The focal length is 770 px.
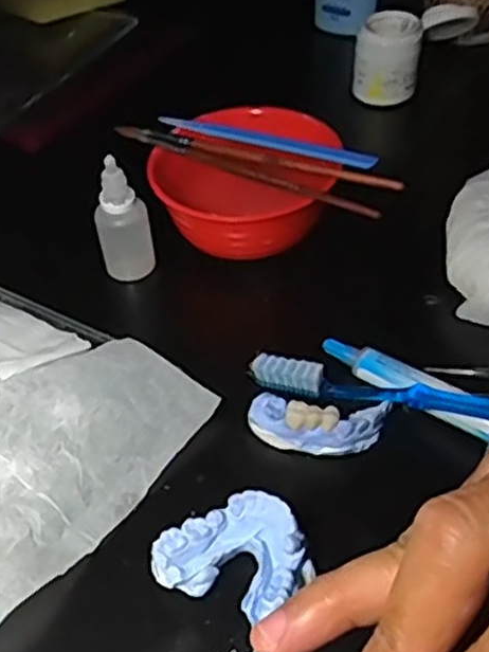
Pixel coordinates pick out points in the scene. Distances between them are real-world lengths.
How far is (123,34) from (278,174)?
1.032ft

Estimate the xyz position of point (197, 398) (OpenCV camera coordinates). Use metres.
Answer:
(-0.024, 0.037, 0.377)

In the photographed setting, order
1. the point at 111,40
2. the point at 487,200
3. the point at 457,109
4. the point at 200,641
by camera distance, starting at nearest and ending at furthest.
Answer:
the point at 200,641 < the point at 487,200 < the point at 457,109 < the point at 111,40

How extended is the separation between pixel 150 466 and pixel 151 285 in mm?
148

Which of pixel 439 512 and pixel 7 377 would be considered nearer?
pixel 439 512

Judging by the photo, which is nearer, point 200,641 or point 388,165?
point 200,641

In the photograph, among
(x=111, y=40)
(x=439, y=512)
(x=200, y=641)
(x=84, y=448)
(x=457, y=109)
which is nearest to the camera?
(x=439, y=512)

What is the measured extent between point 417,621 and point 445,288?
0.280m

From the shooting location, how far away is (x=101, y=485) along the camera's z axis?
1.150 ft

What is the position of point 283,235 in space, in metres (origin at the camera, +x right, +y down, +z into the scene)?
(0.020, -0.049, 0.433)

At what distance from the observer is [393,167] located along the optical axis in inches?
23.06

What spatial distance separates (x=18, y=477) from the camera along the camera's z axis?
1.115 ft

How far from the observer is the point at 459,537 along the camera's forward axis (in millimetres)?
171

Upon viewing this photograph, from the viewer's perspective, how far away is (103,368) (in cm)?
37.6

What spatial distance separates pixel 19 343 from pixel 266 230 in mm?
150

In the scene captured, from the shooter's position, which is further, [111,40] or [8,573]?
[111,40]

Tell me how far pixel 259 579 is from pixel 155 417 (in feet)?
0.335

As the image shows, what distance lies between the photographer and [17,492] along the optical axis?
1.108 feet

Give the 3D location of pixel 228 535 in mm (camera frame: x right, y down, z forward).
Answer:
(-8, 89, 320)

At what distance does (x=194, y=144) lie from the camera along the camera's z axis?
459mm

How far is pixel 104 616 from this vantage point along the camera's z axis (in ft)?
1.023

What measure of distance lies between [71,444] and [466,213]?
0.248 meters

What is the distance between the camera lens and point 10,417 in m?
0.369
